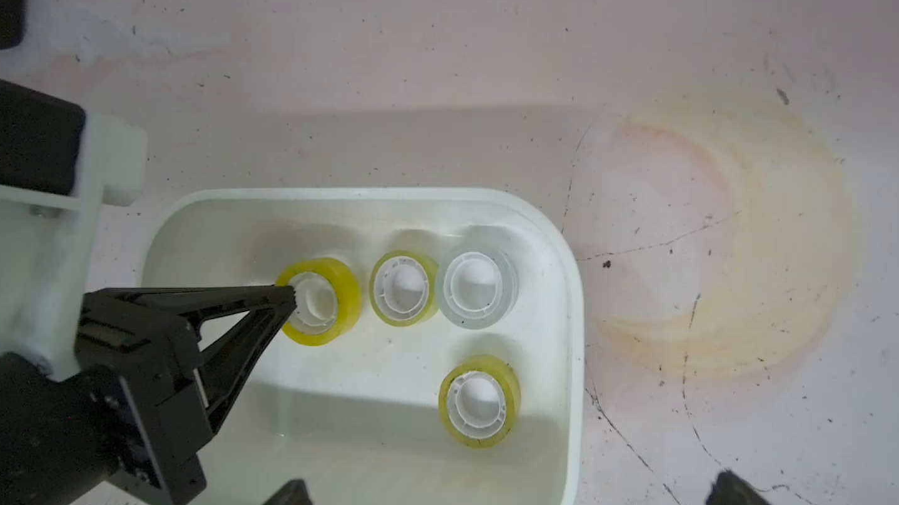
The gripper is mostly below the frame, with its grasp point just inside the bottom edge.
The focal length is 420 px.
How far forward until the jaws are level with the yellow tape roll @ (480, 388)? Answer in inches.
It's 5.3 inches.
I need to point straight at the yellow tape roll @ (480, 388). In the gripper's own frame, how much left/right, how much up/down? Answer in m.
You'd move 0.017 meters to the left and 0.092 meters down.
